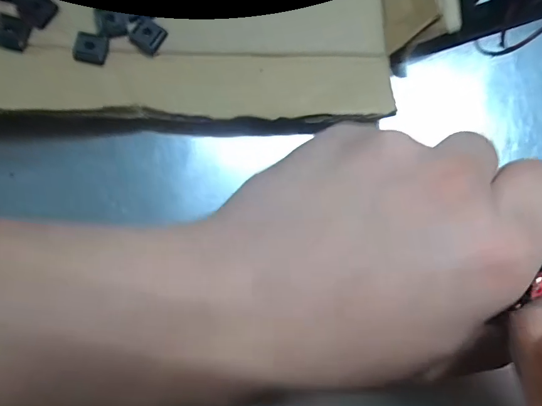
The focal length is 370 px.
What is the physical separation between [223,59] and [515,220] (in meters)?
0.136

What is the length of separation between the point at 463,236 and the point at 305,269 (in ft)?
0.142

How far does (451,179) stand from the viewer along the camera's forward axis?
0.341 ft

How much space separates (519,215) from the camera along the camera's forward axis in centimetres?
10.5

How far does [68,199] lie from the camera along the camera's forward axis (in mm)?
156

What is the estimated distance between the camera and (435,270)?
99 millimetres

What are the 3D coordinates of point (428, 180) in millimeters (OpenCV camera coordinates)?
(44, -6, 104)

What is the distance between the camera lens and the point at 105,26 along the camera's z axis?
0.556 ft

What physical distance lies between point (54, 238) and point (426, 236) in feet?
0.382

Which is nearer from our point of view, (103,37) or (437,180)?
(437,180)

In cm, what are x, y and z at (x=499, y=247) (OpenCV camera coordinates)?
(6.1, 1.2, 9.9)

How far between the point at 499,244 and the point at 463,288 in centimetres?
1.6

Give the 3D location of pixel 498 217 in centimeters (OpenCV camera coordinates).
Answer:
(6.3, 0.4, 10.3)

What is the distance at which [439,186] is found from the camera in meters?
0.103

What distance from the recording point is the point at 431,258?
9.9 centimetres

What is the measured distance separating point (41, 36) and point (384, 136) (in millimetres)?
158

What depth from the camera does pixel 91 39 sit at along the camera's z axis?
0.549 feet

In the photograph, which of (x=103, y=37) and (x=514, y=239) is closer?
(x=514, y=239)

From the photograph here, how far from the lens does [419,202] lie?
0.336ft

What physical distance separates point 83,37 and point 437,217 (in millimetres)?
165

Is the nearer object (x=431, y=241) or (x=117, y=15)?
(x=431, y=241)
